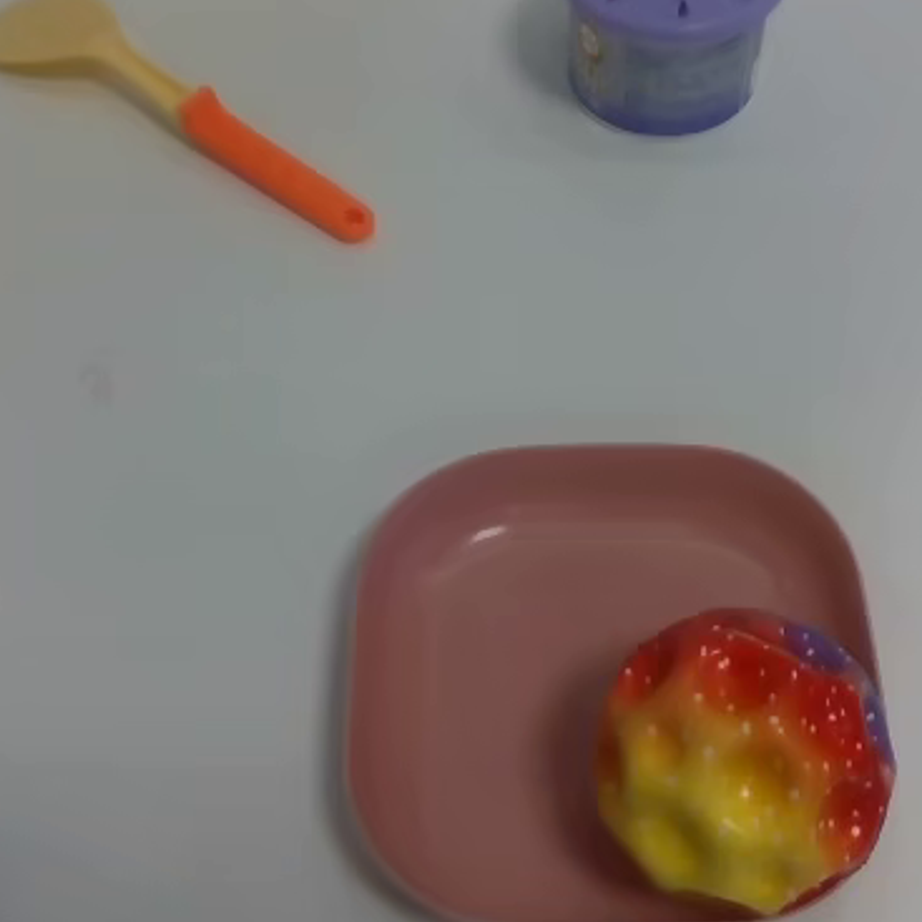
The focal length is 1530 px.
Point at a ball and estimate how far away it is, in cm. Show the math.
Position in the image: (744, 762)
Opposite edges: (602, 733), (890, 790)
Size in the image = √((890 − 602)² + (790 − 733)²) = 294 px
Real size ≈ 6.3 cm
Distance from the camera = focal length × real size / size in the image = 1530 × 6.3 / 294 = 32.8 cm
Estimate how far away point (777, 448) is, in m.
0.440
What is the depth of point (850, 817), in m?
0.319
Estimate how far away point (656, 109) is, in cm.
50.0
